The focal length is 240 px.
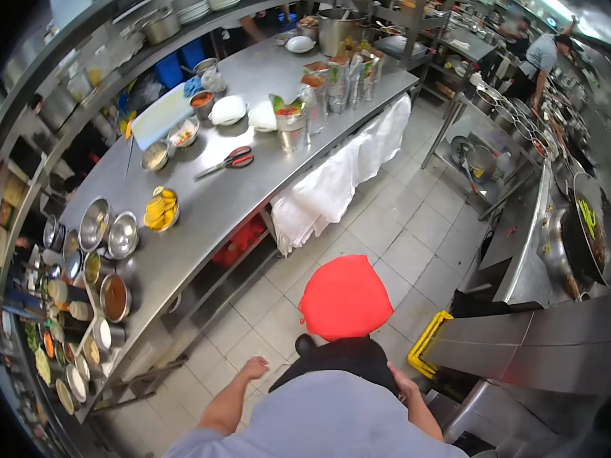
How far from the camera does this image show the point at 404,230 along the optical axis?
154.6cm

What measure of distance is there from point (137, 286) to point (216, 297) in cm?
67.3

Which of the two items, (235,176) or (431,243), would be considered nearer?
(235,176)

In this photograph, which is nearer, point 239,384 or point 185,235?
point 239,384

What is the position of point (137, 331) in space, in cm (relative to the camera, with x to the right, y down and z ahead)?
(-59.2, 34.7, 60.1)

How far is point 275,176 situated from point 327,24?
940mm

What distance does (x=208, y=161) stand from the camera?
80.4 cm

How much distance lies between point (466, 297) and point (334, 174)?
4.075ft

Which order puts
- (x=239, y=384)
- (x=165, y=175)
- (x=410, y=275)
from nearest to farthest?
(x=239, y=384), (x=165, y=175), (x=410, y=275)

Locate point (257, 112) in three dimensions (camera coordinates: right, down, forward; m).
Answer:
(-0.189, -0.443, 0.809)

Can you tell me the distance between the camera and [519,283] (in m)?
0.637

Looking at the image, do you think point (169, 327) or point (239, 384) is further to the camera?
point (169, 327)

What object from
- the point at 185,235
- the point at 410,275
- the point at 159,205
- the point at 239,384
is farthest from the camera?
the point at 410,275

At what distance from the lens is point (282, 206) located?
2.900 feet

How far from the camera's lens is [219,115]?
82.7 cm

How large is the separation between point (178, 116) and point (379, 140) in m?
1.010

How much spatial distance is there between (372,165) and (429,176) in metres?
0.778

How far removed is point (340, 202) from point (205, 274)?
0.700 metres

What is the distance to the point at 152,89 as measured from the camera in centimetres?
172.6

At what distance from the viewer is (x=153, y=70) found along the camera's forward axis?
66.20 inches

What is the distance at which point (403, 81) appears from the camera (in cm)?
98.0

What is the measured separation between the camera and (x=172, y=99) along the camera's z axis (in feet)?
2.979

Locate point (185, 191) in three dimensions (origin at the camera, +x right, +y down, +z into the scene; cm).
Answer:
(-43.9, -13.5, 76.8)
